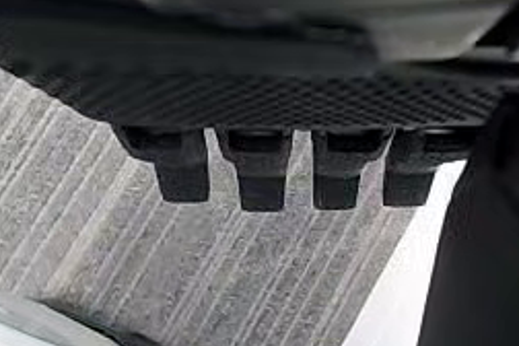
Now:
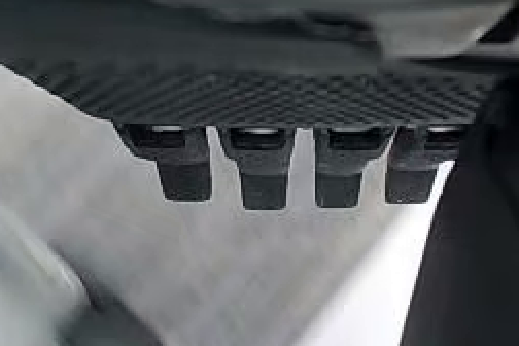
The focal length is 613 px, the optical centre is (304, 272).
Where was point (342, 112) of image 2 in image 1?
on the gripper
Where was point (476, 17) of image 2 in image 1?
on the gripper
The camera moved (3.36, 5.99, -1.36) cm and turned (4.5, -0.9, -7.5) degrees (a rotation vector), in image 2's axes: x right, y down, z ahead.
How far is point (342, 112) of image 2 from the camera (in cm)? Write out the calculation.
Same point in image 1: it moves with the camera, so can't triangulate
Depth by eye: about 8.1 cm
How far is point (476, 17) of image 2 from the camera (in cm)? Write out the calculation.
Same point in image 1: it moves with the camera, so can't triangulate
Depth by eye: about 5.5 cm
